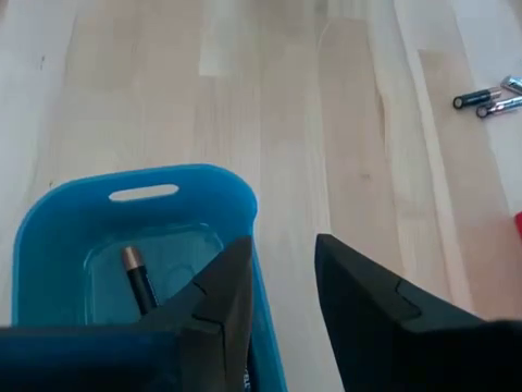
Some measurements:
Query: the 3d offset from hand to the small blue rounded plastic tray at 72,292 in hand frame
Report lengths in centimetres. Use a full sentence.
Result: Move the gripper 10 centimeters left, 6 centimeters down and 6 centimeters forward.
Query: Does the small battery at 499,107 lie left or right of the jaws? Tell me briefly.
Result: My answer: right.
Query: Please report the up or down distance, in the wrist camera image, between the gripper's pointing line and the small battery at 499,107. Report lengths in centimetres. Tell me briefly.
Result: Looks like 2 centimeters up.
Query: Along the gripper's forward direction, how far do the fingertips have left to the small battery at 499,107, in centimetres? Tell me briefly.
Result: The small battery at 499,107 is 21 centimeters ahead.
